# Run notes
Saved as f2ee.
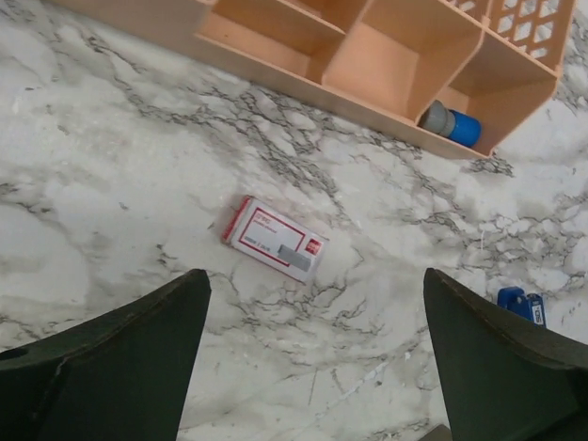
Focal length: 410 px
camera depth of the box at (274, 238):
28.8 centimetres
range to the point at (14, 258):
24.7 centimetres
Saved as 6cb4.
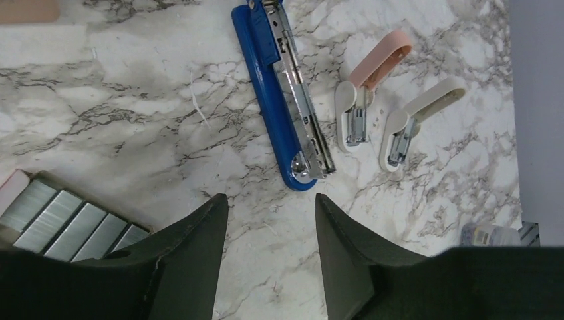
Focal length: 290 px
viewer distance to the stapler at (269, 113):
22.4 centimetres
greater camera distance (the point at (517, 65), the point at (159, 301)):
the point at (517, 65)
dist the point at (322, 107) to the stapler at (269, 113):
6.5 centimetres
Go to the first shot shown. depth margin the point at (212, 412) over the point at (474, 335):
20.7 centimetres
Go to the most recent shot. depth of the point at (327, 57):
26.8 centimetres
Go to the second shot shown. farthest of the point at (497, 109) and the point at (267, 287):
the point at (497, 109)
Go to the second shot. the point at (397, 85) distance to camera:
32.7 centimetres
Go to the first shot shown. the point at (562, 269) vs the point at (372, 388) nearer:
the point at (372, 388)
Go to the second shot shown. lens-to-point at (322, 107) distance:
26.6 centimetres
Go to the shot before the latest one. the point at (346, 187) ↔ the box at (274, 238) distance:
7.6 centimetres
